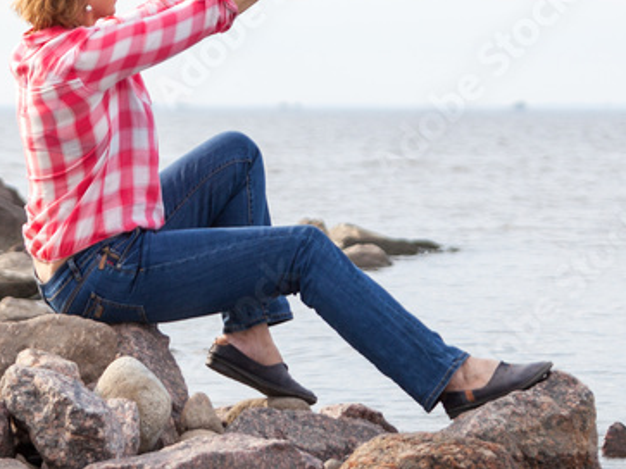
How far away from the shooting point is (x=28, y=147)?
701cm

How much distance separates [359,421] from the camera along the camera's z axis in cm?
821

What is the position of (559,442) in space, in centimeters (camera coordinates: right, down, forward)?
(108, 91, 783)

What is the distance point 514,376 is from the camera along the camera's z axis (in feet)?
23.5

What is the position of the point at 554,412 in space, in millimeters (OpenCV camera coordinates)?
(1062, 784, 7836)

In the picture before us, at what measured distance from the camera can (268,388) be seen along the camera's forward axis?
7.90m

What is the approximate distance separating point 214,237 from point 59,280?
2.44 feet

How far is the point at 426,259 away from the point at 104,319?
1475 centimetres

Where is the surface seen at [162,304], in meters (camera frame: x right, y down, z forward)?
(-0.62, 0.29, 7.40)

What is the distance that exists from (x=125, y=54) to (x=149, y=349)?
177 cm

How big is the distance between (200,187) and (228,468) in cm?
122

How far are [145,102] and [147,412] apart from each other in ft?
4.40

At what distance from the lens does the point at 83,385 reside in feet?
24.5

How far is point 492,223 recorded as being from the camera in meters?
29.9

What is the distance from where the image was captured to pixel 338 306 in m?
7.11

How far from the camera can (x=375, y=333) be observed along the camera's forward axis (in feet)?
23.4

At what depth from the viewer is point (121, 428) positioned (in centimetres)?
735
